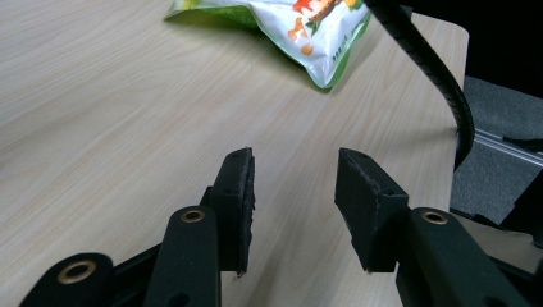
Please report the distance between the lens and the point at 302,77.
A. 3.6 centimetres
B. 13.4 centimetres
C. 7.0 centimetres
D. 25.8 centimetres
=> D. 25.8 centimetres
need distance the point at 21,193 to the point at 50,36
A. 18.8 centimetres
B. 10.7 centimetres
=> A. 18.8 centimetres
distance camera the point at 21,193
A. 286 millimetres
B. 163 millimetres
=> B. 163 millimetres
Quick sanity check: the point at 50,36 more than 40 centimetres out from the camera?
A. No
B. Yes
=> A. No
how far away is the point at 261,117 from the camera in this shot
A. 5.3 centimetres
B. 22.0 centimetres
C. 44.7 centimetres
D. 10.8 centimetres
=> B. 22.0 centimetres
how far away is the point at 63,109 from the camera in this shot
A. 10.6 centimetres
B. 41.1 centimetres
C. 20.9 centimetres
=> C. 20.9 centimetres
